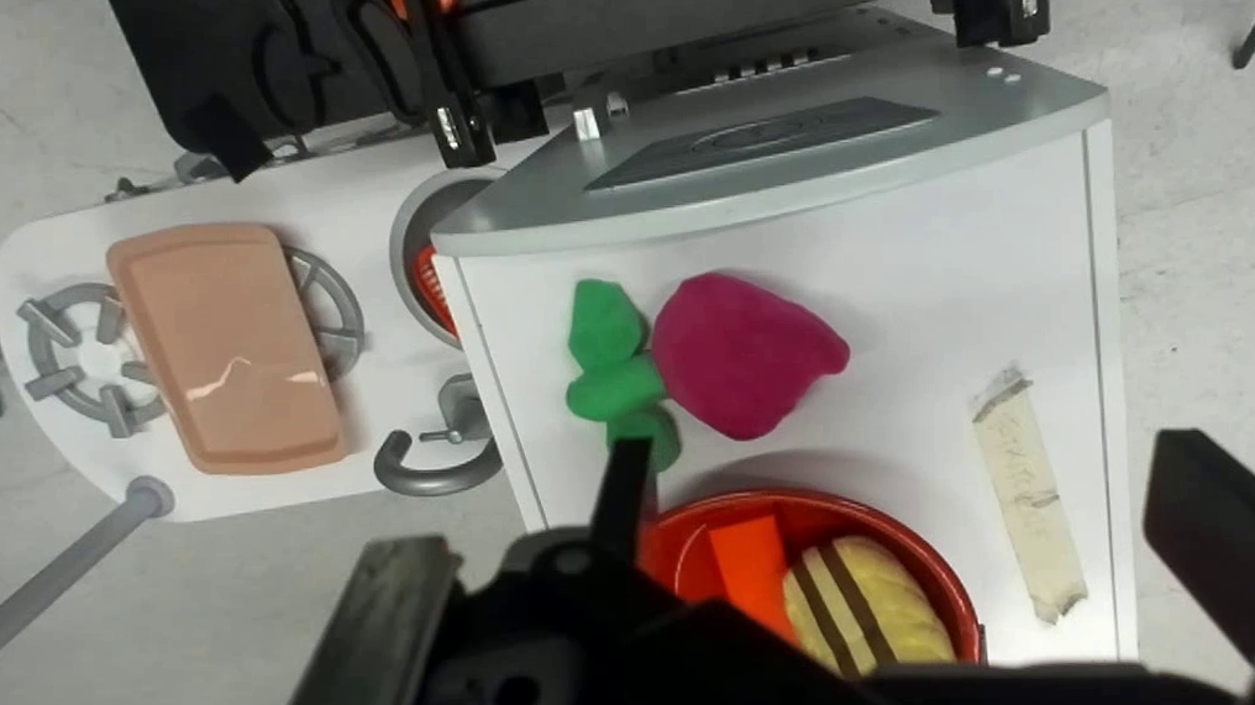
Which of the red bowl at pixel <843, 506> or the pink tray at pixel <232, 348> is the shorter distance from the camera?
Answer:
The red bowl is closer to the camera.
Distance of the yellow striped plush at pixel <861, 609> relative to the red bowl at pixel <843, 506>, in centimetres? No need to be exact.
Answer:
Roughly 4 centimetres.
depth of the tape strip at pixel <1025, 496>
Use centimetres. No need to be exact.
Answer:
It's about 38 centimetres away.
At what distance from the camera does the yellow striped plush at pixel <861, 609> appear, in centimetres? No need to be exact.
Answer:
35 centimetres, roughly.
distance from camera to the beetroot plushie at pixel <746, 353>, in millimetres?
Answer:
312 millimetres from the camera.
